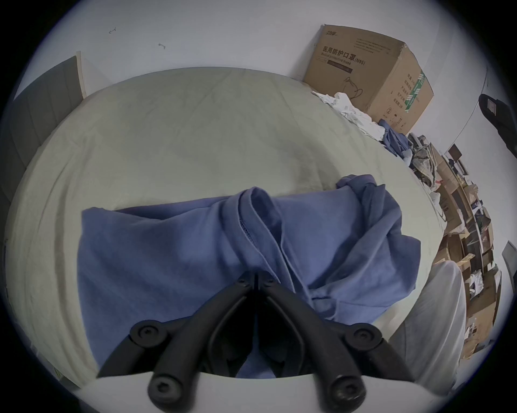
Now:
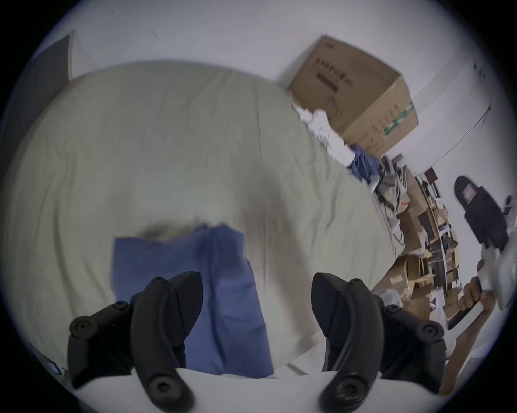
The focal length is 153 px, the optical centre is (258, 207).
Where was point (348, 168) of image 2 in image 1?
[381, 143]
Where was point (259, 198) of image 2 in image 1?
[307, 158]
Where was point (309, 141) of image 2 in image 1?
[338, 117]
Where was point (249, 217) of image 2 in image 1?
[301, 175]
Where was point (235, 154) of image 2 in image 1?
[271, 122]
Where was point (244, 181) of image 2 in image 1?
[287, 142]
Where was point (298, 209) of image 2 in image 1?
[349, 172]
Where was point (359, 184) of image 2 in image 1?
[395, 157]
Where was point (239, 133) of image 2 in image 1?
[270, 107]
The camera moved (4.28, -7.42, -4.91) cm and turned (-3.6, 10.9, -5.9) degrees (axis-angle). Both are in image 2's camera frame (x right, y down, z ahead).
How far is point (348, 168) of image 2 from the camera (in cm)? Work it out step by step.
Same point in image 1: (381, 143)
Lens distortion: too large to triangulate
Estimated depth ≈ 58.0 cm
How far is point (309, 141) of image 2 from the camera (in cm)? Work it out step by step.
Same point in image 1: (338, 117)
Lens distortion: too large to triangulate
Estimated depth ≈ 51.8 cm
